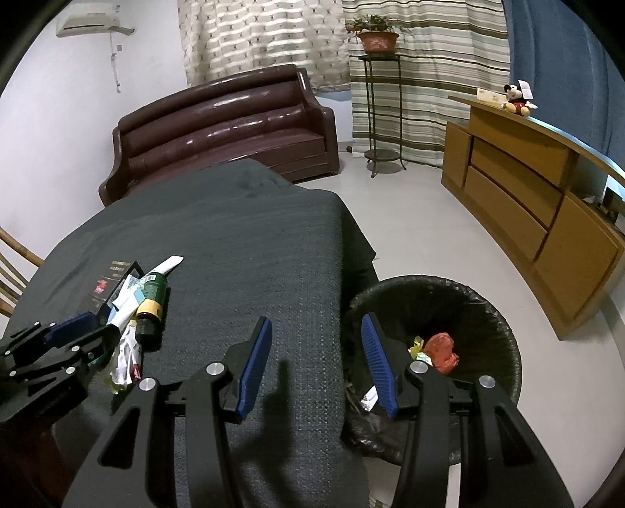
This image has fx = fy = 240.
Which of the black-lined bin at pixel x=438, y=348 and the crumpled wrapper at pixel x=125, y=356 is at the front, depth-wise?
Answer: the crumpled wrapper
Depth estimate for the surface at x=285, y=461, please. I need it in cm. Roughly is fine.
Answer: 9cm
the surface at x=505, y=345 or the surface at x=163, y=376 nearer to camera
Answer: the surface at x=163, y=376
